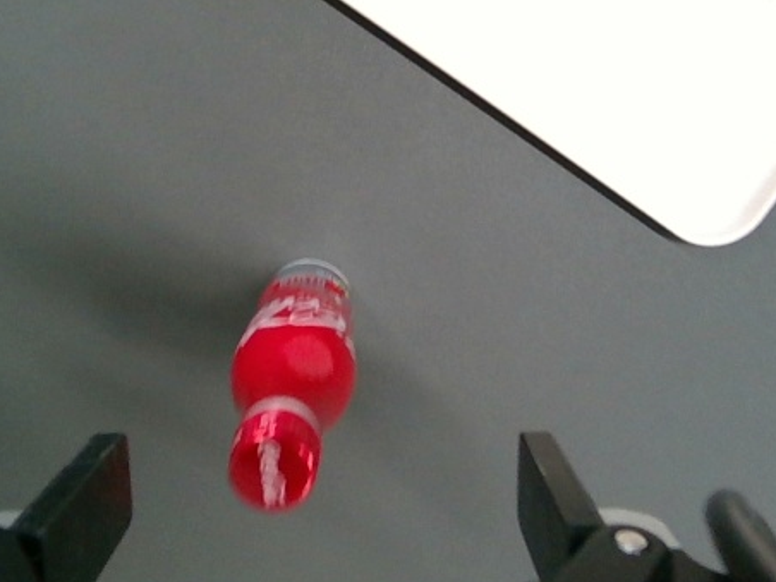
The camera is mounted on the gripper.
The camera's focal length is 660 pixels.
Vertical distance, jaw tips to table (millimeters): 209
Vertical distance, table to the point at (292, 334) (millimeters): 118
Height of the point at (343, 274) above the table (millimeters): 0
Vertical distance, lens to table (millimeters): 353
